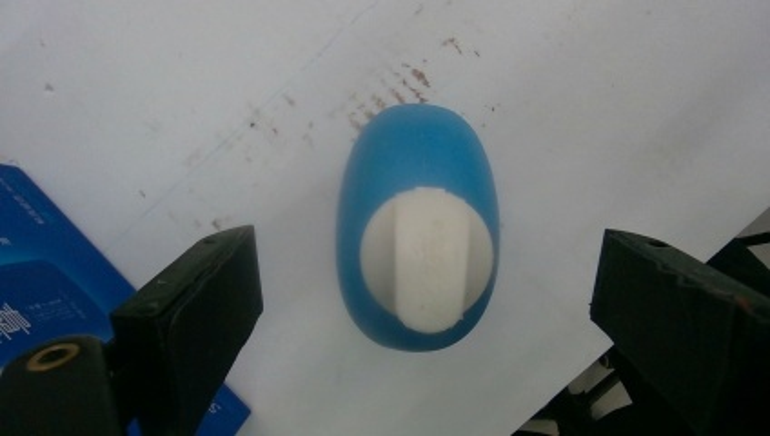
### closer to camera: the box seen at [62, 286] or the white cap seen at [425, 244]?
white cap

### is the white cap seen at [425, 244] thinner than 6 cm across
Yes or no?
yes

